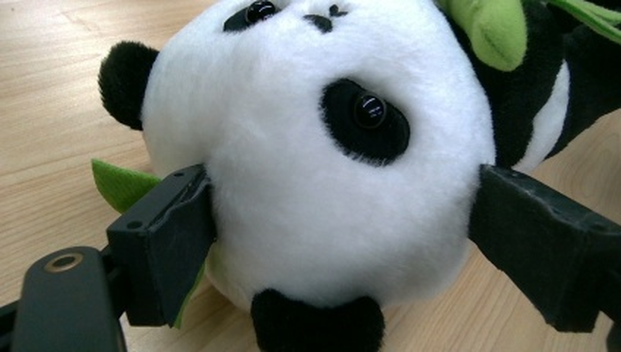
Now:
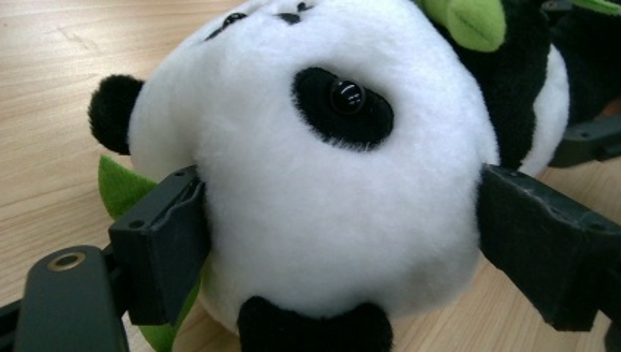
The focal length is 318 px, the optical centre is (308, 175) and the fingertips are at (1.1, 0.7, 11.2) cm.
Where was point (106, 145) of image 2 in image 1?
[117, 118]
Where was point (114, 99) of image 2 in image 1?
[127, 71]
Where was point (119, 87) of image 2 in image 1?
[131, 57]
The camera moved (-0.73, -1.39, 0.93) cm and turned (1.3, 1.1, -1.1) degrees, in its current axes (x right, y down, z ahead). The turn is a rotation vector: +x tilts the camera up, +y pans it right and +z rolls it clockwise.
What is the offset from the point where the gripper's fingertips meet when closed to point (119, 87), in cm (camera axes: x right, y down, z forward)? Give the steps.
Same point in image 1: (131, 57)
Lens distortion: small
With the camera's turn undone = (131, 57) rotated by (-1.3, -1.1, 1.1) degrees = (127, 60)
Shift in y = 60 - 87 = -27 px
Pixels from centre = 60 - 175 = -115 px
Depth = (focal length × move down - pixels from centre × move ahead) / shift = (318 × (-1.39) - (-115) × 0.93) / (-27) = (-442.02 - (-106.95)) / (-27) = -335.07 / (-27) = 12.4 cm
Right of the camera = (x - centre x) × depth / focal length = (119 - 308) × 12.4 / 318 = -7.4 cm
Down from the camera = (y - centre y) × depth / focal length = (87 - 175) × 12.4 / 318 = -3.4 cm
Offset = (right, down, depth) - fingertips = (-7.4, -3.4, 12.4) - (1.1, 0.7, 11.2) = (-8.5, -4.1, 1.2) cm
Would closing now pinch that exact spot? no
